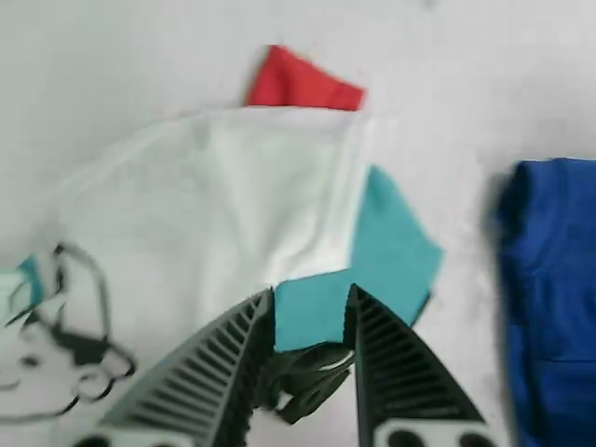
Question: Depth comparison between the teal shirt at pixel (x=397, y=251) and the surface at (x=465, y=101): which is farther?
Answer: The surface at (x=465, y=101) is farther.

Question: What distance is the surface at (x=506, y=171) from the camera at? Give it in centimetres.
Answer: Somewhere near 26.7 cm.

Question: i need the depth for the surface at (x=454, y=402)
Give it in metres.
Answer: 0.083 m or so.

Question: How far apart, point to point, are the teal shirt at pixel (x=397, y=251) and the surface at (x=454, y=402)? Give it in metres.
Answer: They're about 0.148 m apart.

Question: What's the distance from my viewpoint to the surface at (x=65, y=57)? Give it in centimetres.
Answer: I'd estimate 32.7 cm.

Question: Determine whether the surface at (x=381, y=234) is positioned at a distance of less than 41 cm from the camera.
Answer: yes

